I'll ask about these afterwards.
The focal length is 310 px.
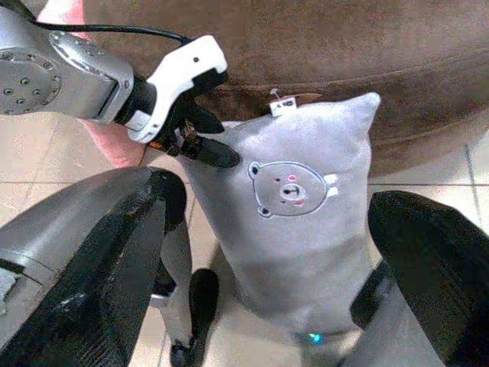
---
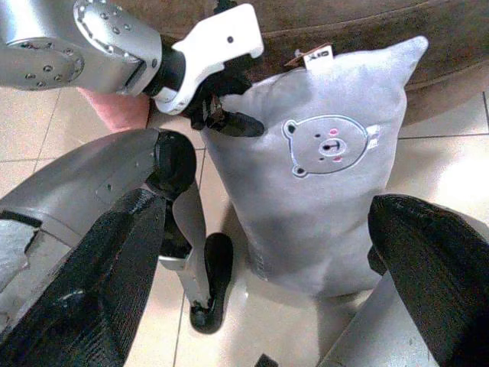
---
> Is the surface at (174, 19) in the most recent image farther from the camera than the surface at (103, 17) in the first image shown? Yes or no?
no
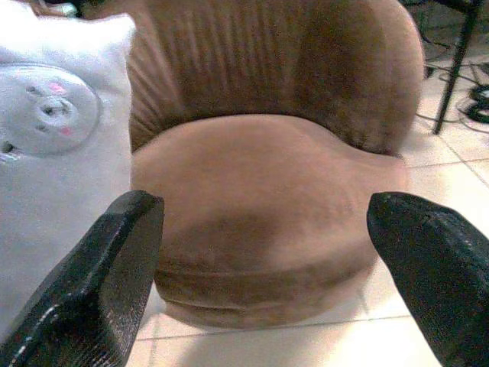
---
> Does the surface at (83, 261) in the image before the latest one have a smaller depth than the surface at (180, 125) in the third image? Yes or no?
yes
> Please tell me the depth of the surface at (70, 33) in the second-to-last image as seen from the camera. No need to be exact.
0.20 m
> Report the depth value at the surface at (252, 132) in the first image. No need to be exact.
0.32 m
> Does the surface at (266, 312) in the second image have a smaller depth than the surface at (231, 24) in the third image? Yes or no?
yes
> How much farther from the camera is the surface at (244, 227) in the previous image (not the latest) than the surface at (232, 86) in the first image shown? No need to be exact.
0.13 m
